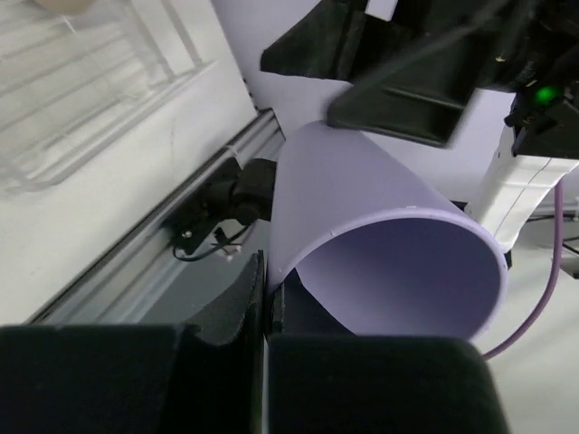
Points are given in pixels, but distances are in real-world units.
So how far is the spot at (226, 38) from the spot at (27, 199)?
The distance separating the spot at (226, 38) and the spot at (27, 199) is roughly 46.7 centimeters.
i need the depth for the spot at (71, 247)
From the viewpoint of this photo, the spot at (71, 247) is 40.3 centimeters away.
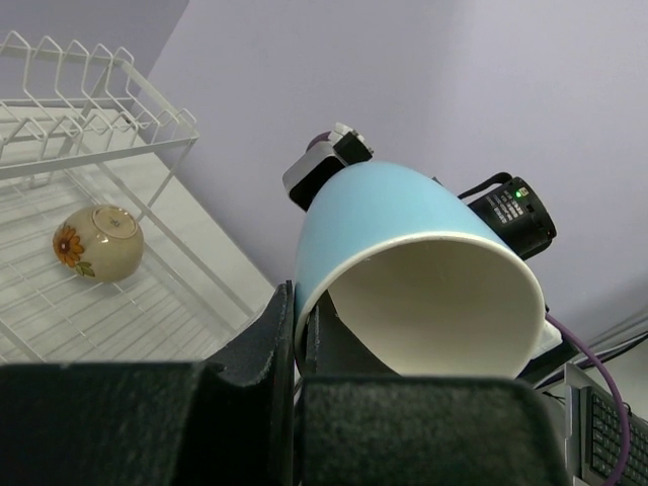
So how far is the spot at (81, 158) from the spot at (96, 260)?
The distance separating the spot at (81, 158) and the spot at (96, 260) is roughly 17.1 centimeters.
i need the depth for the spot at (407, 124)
From the viewpoint of this photo, the spot at (407, 124) is 72.9 centimeters away.
